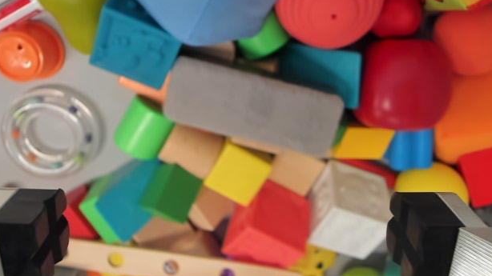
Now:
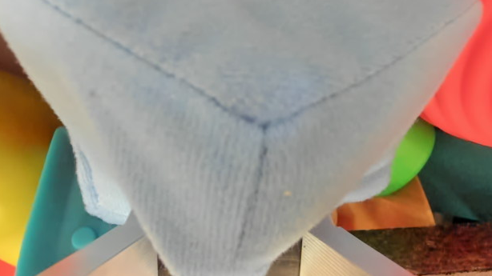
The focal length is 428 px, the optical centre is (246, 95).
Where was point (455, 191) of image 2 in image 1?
[293, 75]
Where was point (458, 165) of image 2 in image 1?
[298, 62]
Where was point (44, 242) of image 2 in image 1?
[117, 2]
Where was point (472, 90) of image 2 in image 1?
[295, 2]
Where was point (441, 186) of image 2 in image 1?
[288, 72]
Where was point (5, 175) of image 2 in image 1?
out of view
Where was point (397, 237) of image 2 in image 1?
[255, 69]
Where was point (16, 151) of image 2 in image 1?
out of view
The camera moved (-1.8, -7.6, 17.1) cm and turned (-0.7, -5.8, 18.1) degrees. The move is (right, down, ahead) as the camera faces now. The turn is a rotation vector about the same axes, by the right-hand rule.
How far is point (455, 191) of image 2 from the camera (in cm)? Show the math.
Same point in image 1: (293, 75)
Lens distortion: small
Corrected for the turn = (293, 75) rotated by (0.7, 5.8, -18.1) degrees = (327, 49)
Parallax in y = 49 − 191 = -142 px
Pixels from centre = 49 − 95 = -46 px
Depth = (focal length × move down − pixels from centre × move ahead) / parallax = (428 × (-7.6) − (-46) × 17.1) / (-142) = (-3252.8 − (-786.6)) / (-142) = -2466.2 / (-142) = 17.4 cm
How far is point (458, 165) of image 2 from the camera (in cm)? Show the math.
Same point in image 1: (298, 62)
Lens distortion: small
Corrected for the turn = (298, 62) rotated by (0.7, 5.8, -18.1) degrees = (328, 35)
Parallax in x = 328 − 458 = -130 px
Pixels from centre = 328 − 246 = 82 px
Depth = (focal length × move right − pixels from centre × move ahead) / parallax = (428 × (-1.8) − 82 × 17.1) / (-130) = (-770.4 − 1402.2) / (-130) = -2172.6 / (-130) = 16.7 cm
